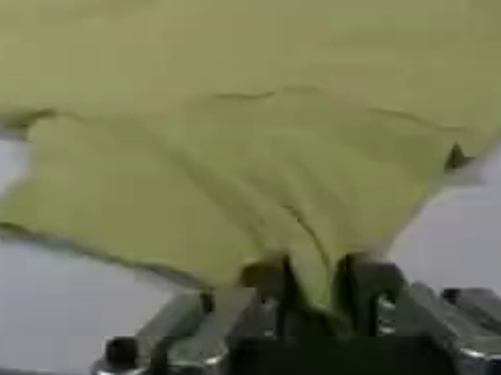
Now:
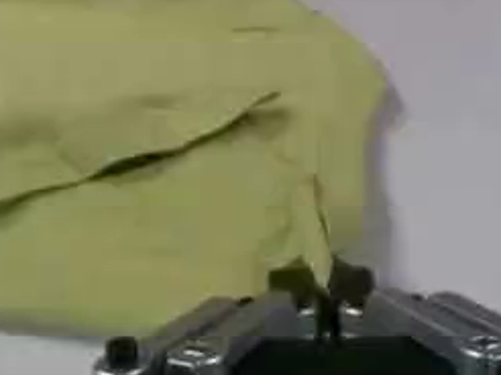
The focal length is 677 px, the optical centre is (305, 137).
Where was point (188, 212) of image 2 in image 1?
[375, 47]
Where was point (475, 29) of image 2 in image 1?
out of view
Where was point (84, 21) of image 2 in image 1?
out of view
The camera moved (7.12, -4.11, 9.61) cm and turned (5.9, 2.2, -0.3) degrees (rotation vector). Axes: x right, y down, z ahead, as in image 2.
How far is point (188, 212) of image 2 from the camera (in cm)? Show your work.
In image 1: (375, 47)
Lens distortion: small
Without the rotation = (375, 47) rotated by (-5.9, -2.2, 0.3) degrees = (349, 118)
Disparity in x = 349 - 188 = 161 px
Pixels from centre = 349 - 305 = 44 px
Depth = (focal length * move right - pixels from centre * move ahead) / disparity = (677 * 7.12 - 44 * 9.61) / 161 = (4820.24 - 422.84) / 161 = 4397.4 / 161 = 27.3 cm
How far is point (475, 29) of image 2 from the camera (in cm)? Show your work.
In image 1: out of view, so can't triangulate
Estimated depth: about 45.7 cm
